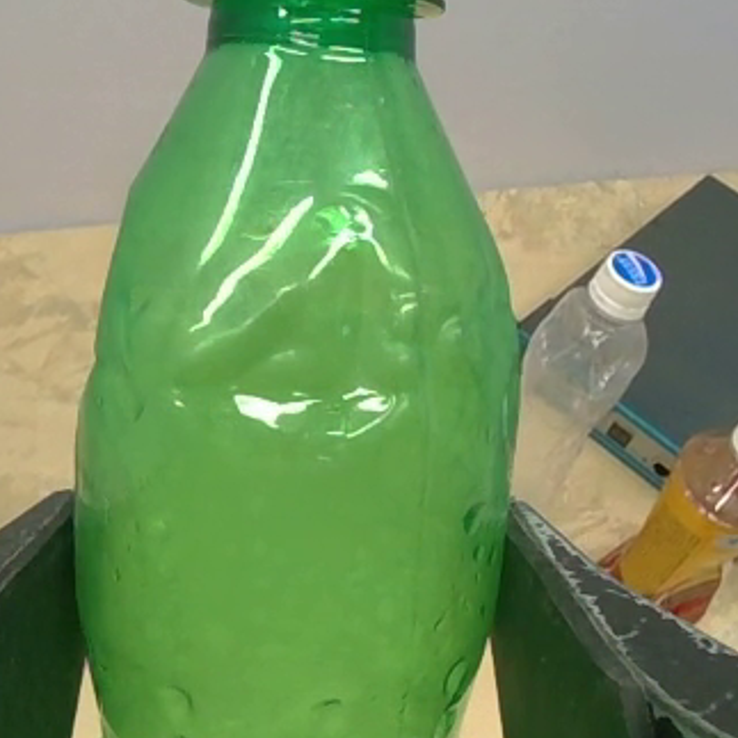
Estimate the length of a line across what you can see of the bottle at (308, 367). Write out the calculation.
True size ≈ 5.0 cm
Edges: (94, 361), (516, 373)
Size in the image = √((516 - 94)² + (373 - 361)²) = 422 px
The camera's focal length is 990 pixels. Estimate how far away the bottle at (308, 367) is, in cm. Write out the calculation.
Distance = focal length × true size / size in the image = 990 × 5.0 / 422 = 11.7 cm
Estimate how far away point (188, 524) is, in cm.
11.0
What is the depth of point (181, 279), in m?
0.108
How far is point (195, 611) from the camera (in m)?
0.112
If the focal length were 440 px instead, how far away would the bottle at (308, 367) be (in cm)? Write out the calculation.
Distance = focal length × true size / size in the image = 440 × 5.0 / 422 = 5.2 cm
